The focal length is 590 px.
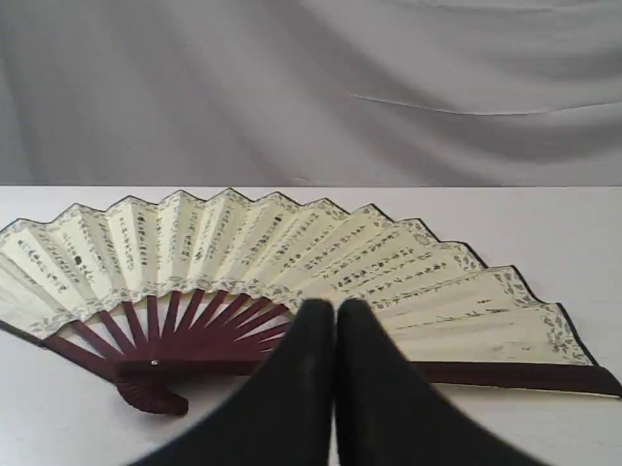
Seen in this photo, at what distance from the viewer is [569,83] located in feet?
4.493

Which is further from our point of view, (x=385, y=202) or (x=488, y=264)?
(x=385, y=202)

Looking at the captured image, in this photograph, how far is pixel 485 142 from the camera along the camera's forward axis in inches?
56.47

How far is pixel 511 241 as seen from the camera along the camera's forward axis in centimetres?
56.9

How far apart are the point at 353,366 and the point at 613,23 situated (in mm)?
1484

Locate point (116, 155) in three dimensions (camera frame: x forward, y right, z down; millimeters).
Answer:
(1410, -459, -186)

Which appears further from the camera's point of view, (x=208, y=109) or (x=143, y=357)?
(x=208, y=109)

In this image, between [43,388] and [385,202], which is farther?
[385,202]

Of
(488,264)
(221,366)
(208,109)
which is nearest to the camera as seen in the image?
(221,366)

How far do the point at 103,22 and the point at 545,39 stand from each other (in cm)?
98.4

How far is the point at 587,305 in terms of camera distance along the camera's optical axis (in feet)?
1.563

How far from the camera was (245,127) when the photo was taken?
1.393 meters

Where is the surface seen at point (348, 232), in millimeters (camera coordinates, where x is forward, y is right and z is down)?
(578, 37, 0)

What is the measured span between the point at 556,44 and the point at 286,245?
1.068 meters

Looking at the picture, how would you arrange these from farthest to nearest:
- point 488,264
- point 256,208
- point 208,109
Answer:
1. point 208,109
2. point 256,208
3. point 488,264

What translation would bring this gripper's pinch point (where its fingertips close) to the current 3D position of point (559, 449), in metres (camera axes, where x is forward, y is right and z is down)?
(0.232, 0.142, 0.105)

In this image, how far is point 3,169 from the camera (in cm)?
141.1

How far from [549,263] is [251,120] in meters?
0.969

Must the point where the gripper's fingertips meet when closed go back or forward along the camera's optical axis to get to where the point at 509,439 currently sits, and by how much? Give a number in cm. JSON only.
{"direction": "forward", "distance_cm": 23.9}

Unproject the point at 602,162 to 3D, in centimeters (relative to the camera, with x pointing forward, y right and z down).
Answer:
(146.5, 73.9, -17.8)

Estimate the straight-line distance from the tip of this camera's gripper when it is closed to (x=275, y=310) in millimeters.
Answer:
340

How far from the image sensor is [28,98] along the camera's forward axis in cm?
133.0

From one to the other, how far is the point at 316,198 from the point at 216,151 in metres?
0.811

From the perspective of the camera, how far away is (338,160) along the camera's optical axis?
4.748 feet

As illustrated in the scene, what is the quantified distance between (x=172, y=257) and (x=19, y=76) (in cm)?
98.7

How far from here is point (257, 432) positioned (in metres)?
0.069

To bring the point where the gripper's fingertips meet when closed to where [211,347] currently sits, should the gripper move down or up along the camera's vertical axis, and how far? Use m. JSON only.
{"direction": "down", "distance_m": 0.057}
